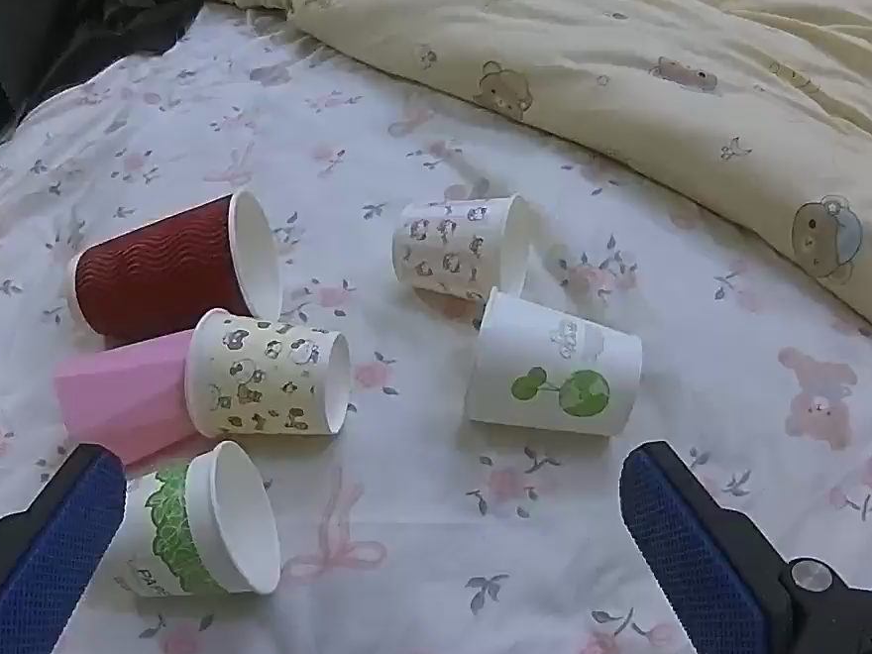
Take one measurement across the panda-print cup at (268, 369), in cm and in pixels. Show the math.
Actual span ≈ 5.6 cm
Opposite edges: (268, 321), (268, 433)
Apparent span = 433 - 321 = 112 px
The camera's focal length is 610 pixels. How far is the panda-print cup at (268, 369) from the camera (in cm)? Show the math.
Depth = focal length × actual span / apparent span = 610 × 5.6 / 112 = 30.5 cm
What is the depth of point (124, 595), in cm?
25.9
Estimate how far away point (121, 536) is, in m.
0.23
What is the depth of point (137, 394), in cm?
29.3
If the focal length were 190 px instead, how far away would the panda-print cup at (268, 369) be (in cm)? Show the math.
Depth = focal length × actual span / apparent span = 190 × 5.6 / 112 = 9.5 cm
